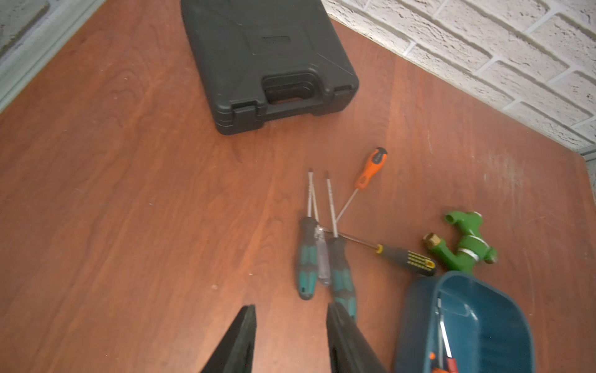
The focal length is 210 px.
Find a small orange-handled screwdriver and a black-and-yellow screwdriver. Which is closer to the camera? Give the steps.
Small orange-handled screwdriver: at (375, 162), depth ≈ 35.7 cm
Black-and-yellow screwdriver: at (414, 262), depth ≈ 32.2 cm
Comparison: 32.2 < 35.7
Closer: black-and-yellow screwdriver
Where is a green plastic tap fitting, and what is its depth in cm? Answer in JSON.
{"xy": [475, 250], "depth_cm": 35.2}
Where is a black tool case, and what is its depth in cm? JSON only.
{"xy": [276, 70], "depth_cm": 30.6}
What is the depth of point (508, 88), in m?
0.499
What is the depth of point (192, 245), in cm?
27.4
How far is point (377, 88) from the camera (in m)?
0.451
